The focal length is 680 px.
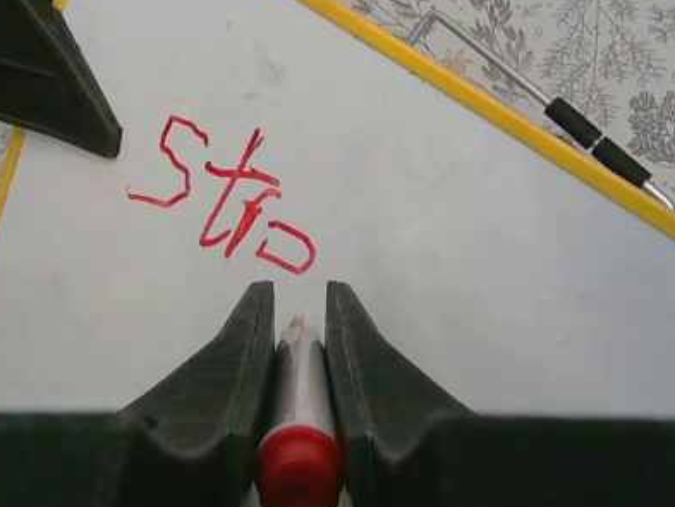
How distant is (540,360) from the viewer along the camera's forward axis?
0.691 ft

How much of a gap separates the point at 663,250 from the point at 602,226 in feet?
0.06

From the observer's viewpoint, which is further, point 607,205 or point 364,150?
point 364,150

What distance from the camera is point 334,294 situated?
0.14 meters

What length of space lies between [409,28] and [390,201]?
27.7 centimetres

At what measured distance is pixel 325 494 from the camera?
8.2 centimetres

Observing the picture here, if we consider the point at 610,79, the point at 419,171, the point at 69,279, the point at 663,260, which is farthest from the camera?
the point at 610,79

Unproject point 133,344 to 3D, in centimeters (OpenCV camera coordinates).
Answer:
(-8.3, 3.7, 27.4)

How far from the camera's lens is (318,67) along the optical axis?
0.715 feet

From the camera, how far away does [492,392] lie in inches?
8.58

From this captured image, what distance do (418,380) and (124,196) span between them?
19.5 centimetres

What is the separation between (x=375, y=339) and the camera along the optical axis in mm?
114

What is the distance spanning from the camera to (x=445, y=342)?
221 mm

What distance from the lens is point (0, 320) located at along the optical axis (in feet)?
1.00

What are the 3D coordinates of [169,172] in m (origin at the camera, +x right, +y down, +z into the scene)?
(-0.063, -0.030, 0.250)

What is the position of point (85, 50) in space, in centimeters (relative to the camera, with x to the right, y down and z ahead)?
(-9.7, -7.8, 25.0)

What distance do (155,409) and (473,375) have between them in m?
0.15

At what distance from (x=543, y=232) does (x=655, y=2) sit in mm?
324

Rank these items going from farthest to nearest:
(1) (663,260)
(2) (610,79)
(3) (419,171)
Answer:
(2) (610,79)
(3) (419,171)
(1) (663,260)

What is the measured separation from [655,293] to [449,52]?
291 mm

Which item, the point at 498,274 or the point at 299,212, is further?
the point at 299,212

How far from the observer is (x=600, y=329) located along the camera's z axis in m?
0.20

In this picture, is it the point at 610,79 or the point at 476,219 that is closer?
the point at 476,219
